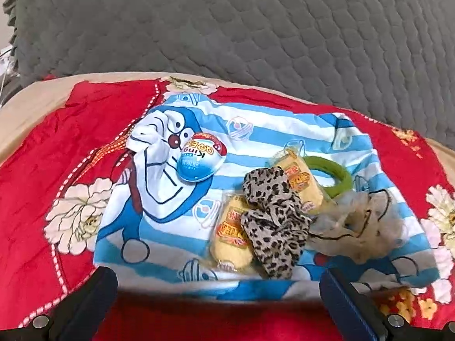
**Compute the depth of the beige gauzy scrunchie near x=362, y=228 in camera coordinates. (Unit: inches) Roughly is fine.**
8 inches

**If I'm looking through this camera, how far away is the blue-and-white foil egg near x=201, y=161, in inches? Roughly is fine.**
10 inches

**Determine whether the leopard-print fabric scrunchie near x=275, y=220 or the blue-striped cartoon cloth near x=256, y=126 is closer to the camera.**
the leopard-print fabric scrunchie

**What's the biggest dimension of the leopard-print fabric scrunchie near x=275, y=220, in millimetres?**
98 millimetres

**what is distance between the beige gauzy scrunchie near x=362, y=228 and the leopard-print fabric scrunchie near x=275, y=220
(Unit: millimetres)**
95 millimetres

